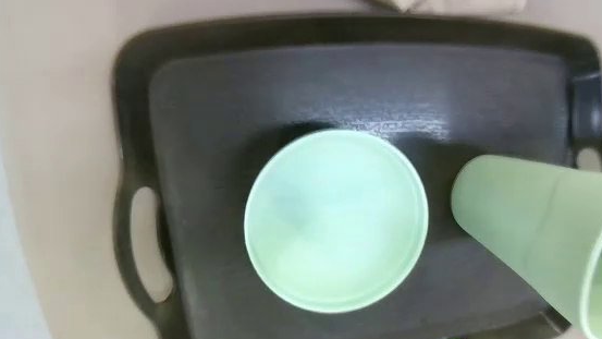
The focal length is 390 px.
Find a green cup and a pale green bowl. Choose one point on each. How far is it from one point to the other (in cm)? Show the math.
Green cup: pixel (576, 231), depth ≈ 17.6 cm
Pale green bowl: pixel (336, 215), depth ≈ 29.3 cm
Gap across the image ≈ 12.1 cm
Depth gap = 29.3 - 17.6 = 11.7 cm
Total distance = √(gap across the image² + depth gap²) = √(12.1² + 11.7²) = 16.8 cm
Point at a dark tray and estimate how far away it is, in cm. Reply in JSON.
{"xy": [213, 95], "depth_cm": 26.4}
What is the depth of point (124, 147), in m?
0.26
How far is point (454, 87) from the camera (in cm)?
29.9
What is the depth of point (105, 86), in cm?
25.0
